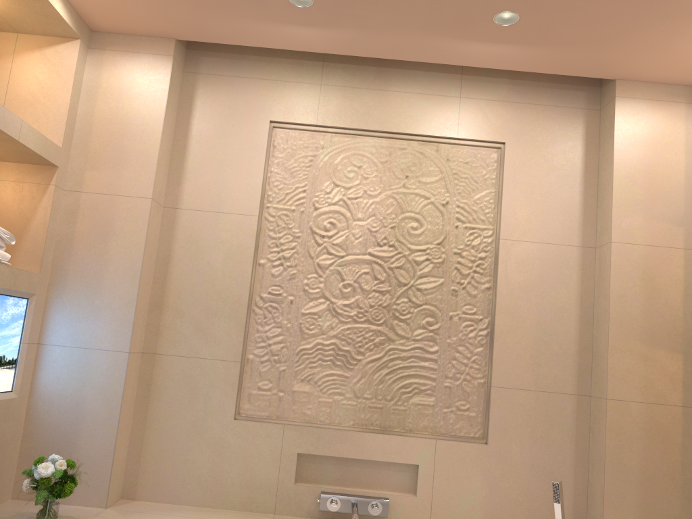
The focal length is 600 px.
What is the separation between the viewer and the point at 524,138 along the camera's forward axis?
2709mm

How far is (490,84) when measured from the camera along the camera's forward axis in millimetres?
2748

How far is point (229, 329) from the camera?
8.45 feet

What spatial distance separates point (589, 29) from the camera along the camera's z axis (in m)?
2.24

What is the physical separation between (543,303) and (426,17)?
50.3 inches

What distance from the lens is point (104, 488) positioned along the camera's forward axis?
233 cm

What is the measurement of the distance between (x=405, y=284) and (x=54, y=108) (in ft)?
5.42

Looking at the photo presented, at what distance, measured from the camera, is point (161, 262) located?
262 cm

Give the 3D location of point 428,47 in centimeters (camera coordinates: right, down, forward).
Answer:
(34, -88, 249)

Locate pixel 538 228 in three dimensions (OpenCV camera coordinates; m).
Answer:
(0.85, -0.14, 2.65)

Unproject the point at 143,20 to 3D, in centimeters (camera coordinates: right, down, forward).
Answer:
(-84, -99, 249)

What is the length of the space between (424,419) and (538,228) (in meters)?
0.98

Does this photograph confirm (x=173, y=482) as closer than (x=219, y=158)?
Yes

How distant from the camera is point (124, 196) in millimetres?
2508

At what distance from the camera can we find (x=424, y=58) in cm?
258

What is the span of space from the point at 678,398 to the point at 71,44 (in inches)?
114

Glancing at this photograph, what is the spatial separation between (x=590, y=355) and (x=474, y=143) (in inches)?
41.7

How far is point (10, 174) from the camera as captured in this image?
2.44m

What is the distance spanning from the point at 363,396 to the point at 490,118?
4.49ft
